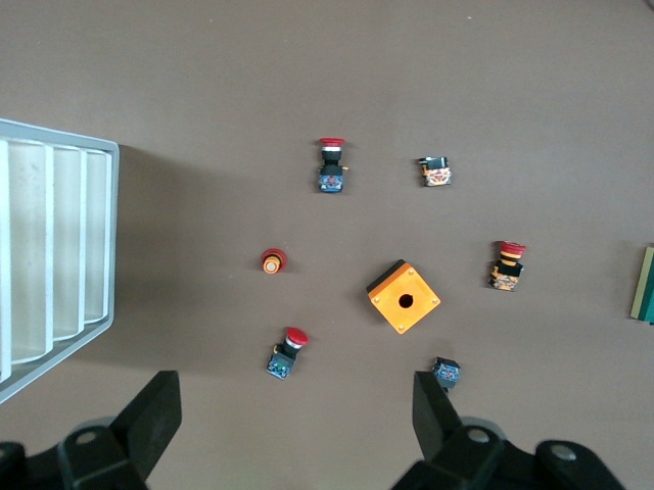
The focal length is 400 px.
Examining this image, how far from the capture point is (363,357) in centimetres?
65.8

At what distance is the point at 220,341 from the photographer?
2.112 ft

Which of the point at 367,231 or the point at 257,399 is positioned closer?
the point at 367,231

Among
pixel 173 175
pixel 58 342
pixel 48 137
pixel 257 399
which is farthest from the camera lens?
pixel 257 399

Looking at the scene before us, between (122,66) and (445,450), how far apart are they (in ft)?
2.134

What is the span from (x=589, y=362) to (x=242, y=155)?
2.209ft

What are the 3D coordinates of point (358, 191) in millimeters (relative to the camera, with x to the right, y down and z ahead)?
(43, -90, 610)

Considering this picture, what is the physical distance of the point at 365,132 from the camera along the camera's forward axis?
23.41 inches

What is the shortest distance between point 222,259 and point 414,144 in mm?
346

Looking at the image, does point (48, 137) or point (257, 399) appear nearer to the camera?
point (48, 137)

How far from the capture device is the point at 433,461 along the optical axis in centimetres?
9.2

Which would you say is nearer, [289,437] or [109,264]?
[109,264]

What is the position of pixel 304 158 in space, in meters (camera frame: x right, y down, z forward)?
(-0.039, -0.137, 0.598)

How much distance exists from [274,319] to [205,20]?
0.454 metres

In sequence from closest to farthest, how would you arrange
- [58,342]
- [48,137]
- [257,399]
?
[48,137], [58,342], [257,399]

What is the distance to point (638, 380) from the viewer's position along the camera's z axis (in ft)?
2.248

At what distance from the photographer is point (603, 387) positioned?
685 millimetres

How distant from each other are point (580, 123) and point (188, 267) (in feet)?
2.129

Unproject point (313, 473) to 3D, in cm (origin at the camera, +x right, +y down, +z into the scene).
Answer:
(-2.9, 39.4, 69.3)

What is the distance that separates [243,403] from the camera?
665 mm

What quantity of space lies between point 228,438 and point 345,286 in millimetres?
334

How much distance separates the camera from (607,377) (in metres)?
0.682

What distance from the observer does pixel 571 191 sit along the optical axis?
0.623m
